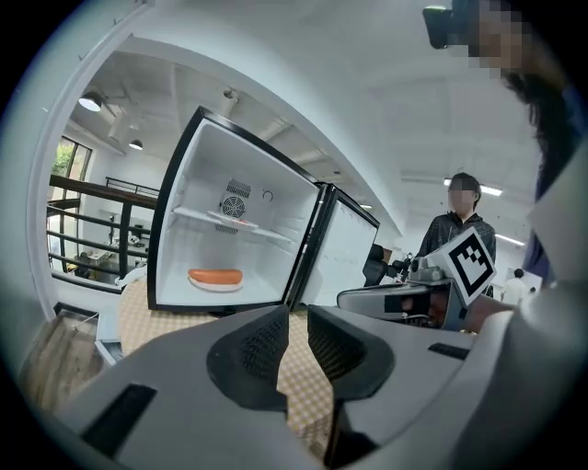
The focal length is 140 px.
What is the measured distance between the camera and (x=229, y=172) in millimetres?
451

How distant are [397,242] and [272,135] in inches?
222.46

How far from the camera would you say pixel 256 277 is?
568 millimetres

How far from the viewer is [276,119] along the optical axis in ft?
9.432

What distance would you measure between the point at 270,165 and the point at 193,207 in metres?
0.297

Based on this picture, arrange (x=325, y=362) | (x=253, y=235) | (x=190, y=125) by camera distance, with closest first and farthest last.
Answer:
(x=325, y=362) < (x=190, y=125) < (x=253, y=235)

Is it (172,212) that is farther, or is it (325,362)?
(172,212)

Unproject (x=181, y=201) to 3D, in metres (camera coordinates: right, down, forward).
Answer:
(-0.346, -0.103, 0.356)

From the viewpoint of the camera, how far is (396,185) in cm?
316.9

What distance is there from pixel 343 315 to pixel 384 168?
3451 mm

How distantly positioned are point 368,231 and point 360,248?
96 millimetres

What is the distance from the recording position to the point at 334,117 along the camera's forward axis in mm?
1428

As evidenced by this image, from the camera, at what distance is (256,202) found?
54.9cm

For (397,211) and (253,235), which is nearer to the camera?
(253,235)

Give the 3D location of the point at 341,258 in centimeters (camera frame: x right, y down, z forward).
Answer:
(19.6, 9.8, 54.7)

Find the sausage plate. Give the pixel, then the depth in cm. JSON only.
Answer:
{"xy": [214, 279], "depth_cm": 38.4}

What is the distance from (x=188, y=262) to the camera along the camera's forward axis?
0.431 m

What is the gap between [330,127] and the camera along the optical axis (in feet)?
4.662
